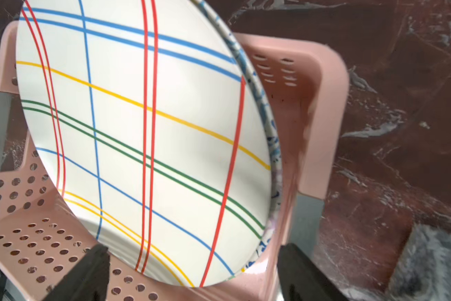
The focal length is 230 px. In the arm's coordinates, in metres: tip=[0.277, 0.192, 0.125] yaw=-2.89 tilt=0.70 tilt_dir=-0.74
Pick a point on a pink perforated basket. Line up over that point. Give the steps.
Pink perforated basket: at (29, 232)
Where the gripper would land: (233, 217)
Offset right in the image ~ -0.236 m
Offset up in the image ~ -0.048 m
Image right, in the arm's axes = (cos(yaw), sin(yaw)) = (cos(-2.89), sin(-2.89)) = (-0.969, -0.249)
Image up, in the arm's axes = (-sin(yaw), cos(yaw)) = (0.249, -0.969)
Move = offset right * image right + offset up * image up = -0.236 * (-0.969, -0.249) + (-0.048) * (0.249, -0.969) = (0.217, 0.105) m
New position = tip + move = (0.277, 0.192) + (0.217, 0.105) = (0.494, 0.297) m
Length of the move = sqrt(0.217**2 + 0.105**2) = 0.241 m
Lined up already (within 0.02 m)? 0.241 >= 0.02, so no
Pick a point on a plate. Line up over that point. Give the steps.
Plate: at (123, 94)
Where the gripper would land: (233, 217)
Offset right in the image ~ -0.071 m
Offset up in the image ~ 0.076 m
Image right, in the arm's axes = (cos(yaw), sin(yaw)) = (cos(-2.89), sin(-2.89)) = (-0.969, -0.249)
Image up, in the arm's axes = (-sin(yaw), cos(yaw)) = (0.249, -0.969)
Move = offset right * image right + offset up * image up = -0.071 * (-0.969, -0.249) + 0.076 * (0.249, -0.969) = (0.088, -0.056) m
New position = tip + move = (0.277, 0.192) + (0.088, -0.056) = (0.365, 0.136) m
Length of the move = sqrt(0.088**2 + (-0.056)**2) = 0.104 m
Lined up already (within 0.02 m)? 0.104 >= 0.02, so no
